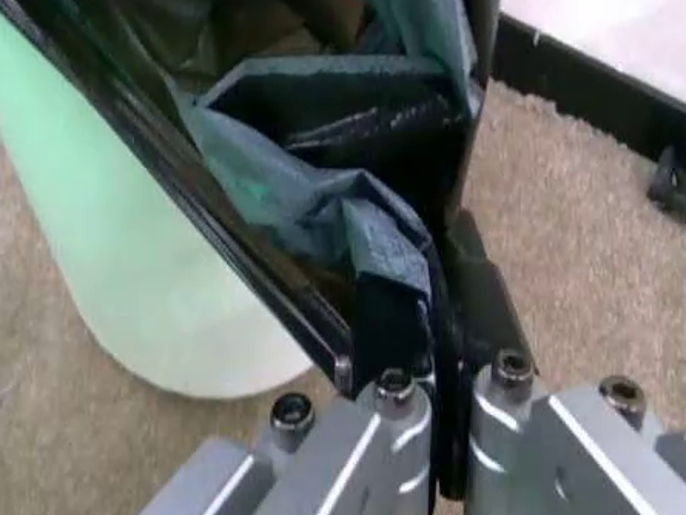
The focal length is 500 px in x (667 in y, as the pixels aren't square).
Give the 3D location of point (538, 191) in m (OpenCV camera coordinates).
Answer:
(0.173, -0.043, 0.436)

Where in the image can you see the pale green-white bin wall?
[77,196]

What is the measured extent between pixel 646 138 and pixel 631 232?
93mm

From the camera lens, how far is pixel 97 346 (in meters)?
0.30

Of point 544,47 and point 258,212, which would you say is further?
point 544,47

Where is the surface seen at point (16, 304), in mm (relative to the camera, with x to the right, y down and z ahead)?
(-191, 21, 300)

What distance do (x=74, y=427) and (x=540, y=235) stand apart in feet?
1.14

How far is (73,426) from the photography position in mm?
274

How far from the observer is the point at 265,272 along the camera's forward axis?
13.4 centimetres

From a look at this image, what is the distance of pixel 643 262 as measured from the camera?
414 millimetres

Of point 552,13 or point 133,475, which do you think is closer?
point 133,475

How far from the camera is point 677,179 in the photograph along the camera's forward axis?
45.7 cm

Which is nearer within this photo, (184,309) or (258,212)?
(258,212)

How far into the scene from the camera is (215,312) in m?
0.24

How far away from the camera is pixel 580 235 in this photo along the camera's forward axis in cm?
41.7

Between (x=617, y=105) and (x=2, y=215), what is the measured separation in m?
0.51

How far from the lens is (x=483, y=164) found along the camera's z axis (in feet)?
1.47

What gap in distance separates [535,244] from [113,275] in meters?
0.32
